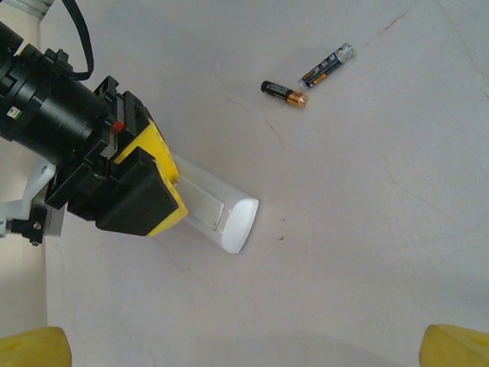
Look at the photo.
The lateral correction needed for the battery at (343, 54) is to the right.
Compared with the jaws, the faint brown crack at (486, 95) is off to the right.
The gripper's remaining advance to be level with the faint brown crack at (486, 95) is 13.0 centimetres.
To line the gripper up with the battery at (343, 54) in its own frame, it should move 7.0 centimetres to the right and 6.7 centimetres up.
